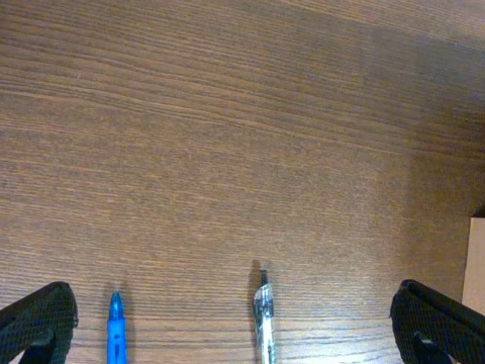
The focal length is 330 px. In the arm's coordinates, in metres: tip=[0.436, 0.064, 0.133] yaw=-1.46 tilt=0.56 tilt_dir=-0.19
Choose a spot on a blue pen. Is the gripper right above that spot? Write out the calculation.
Blue pen: at (115, 319)
Going straight down, the gripper lands at: (202, 243)
Gap right in the picture ≈ -0.056 m
Gap up in the picture ≈ -0.047 m
Picture right, in the arm's axes = (cos(yaw), sin(yaw)) = (cos(-1.46), sin(-1.46)) = (0.111, -0.994)
Picture up, in the arm's axes = (-sin(yaw), cos(yaw)) = (0.994, 0.111)
Move = gap right × picture right + gap up × picture up = -0.056 × (0.111, -0.994) + (-0.047) × (0.994, 0.111) = (-0.053, 0.050) m
New position = tip + move = (0.436, 0.064) + (-0.053, 0.050) = (0.383, 0.114) m
Distance to move = √((-0.053)² + 0.050²) = 0.073 m
Lined up (within 0.02 m)? 0.073 ≥ 0.02, so no
